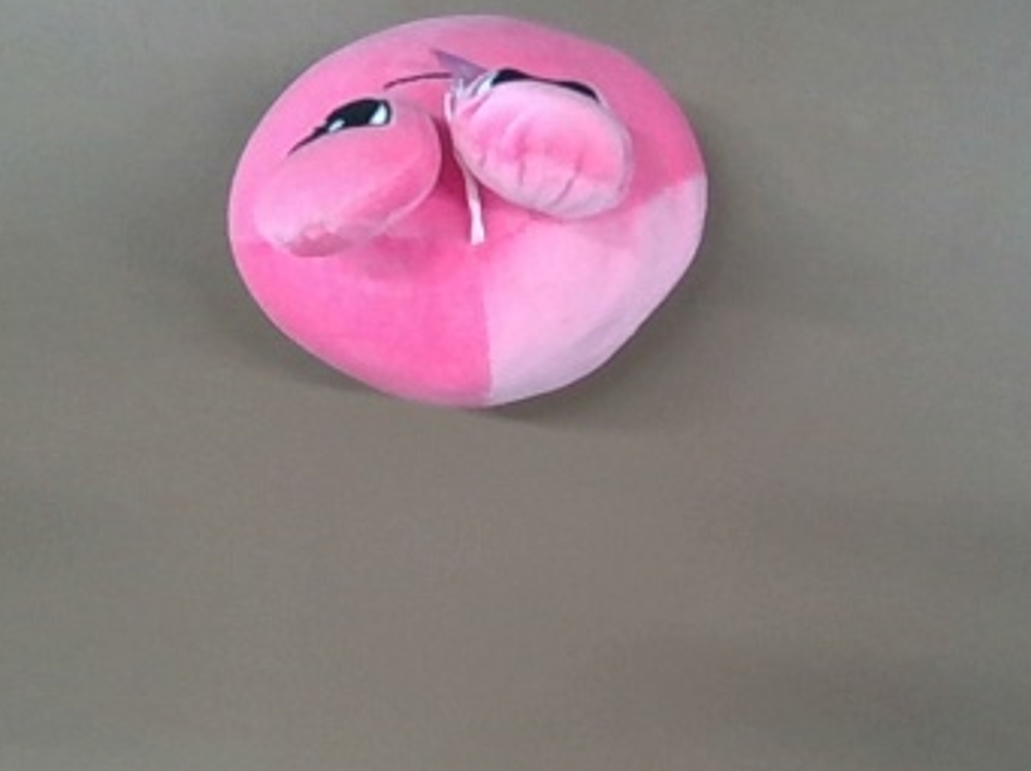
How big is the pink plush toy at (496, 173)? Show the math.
True size ~ 16.4 cm
Edges: (315, 356), (618, 52)
Size in the image = sqrt((618 - 315)**2 + (356 - 52)**2) = 429 px
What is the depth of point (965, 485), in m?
0.558
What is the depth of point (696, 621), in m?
0.581
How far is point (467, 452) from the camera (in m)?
0.563
